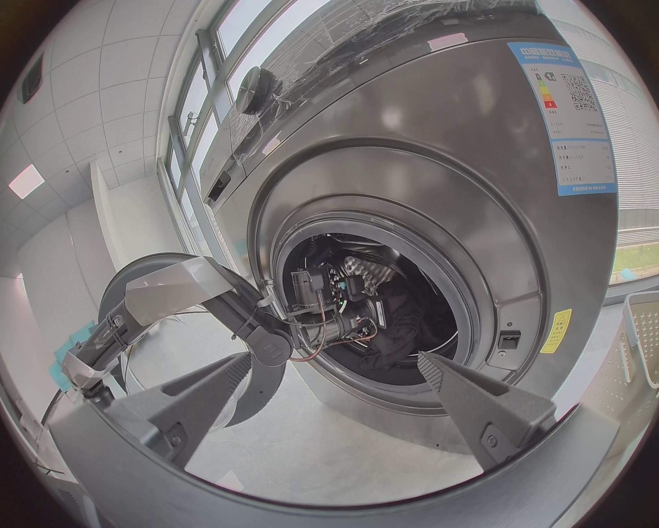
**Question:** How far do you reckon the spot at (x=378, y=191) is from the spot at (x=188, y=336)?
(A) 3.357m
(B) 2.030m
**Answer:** B

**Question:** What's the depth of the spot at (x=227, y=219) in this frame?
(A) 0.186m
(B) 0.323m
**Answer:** B

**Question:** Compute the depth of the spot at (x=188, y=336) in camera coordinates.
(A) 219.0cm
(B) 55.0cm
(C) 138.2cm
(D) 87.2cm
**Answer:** C

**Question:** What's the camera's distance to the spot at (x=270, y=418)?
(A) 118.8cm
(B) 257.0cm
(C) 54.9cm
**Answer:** C

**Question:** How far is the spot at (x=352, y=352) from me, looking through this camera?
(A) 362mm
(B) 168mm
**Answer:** A

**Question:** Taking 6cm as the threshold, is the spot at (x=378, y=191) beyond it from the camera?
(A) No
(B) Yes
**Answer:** B

